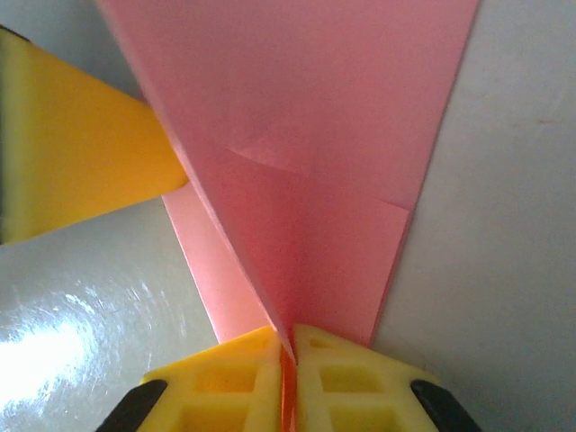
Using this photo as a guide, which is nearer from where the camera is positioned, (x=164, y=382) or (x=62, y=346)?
(x=164, y=382)

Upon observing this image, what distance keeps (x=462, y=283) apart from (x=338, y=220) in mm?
29

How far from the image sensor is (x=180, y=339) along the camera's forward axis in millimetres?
119

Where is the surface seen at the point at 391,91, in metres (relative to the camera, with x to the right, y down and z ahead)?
(0.022, -0.026, 0.073)

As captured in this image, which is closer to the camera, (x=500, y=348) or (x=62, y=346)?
(x=500, y=348)

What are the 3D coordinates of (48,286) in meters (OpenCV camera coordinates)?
(-0.113, 0.033, 0.166)

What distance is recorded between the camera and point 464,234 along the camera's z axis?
72 millimetres

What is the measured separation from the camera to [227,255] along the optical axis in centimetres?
10.1

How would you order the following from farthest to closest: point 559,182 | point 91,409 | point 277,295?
point 91,409
point 277,295
point 559,182

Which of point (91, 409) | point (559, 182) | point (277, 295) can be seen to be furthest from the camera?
point (91, 409)

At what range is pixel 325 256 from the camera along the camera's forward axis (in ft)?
0.277

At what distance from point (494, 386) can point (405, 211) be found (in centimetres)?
4.0

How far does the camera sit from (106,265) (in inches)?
5.47

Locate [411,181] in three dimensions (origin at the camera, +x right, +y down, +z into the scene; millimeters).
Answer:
(26, -7, 74)

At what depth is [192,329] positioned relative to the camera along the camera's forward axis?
0.381ft

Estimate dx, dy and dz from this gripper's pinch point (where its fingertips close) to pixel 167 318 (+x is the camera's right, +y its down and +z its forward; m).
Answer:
(-0.042, 0.002, 0.028)

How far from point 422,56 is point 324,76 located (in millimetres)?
21

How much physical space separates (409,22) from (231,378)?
3.17 inches

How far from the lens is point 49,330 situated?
16.9cm

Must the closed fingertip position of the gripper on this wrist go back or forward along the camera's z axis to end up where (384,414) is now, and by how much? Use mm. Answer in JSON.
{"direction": "back", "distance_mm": 35}

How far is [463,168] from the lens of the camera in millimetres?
71

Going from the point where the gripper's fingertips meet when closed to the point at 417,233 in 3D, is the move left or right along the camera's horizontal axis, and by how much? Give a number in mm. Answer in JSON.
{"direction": "right", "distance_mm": 27}

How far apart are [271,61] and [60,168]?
0.053m

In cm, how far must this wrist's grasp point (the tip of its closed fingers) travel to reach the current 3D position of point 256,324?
1.2

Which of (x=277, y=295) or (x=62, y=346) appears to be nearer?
(x=277, y=295)

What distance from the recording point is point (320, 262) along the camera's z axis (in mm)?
85

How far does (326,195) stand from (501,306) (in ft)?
0.139
